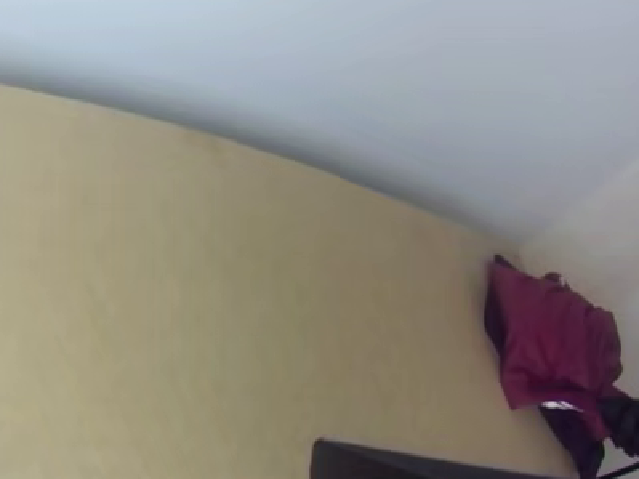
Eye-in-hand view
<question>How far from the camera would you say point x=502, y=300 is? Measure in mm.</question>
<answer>approximately 690 millimetres</answer>
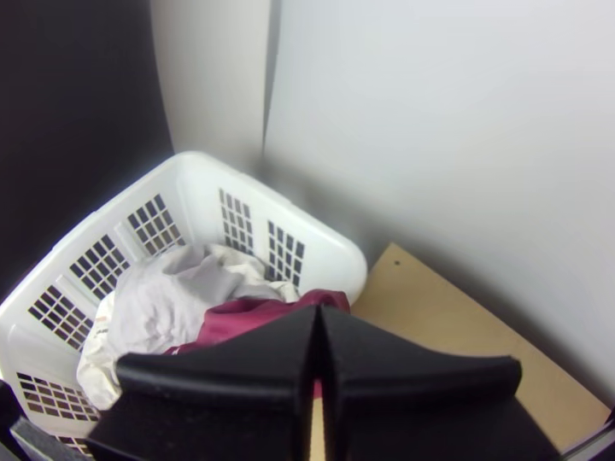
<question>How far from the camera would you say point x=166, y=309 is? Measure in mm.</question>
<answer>approximately 408 millimetres</answer>
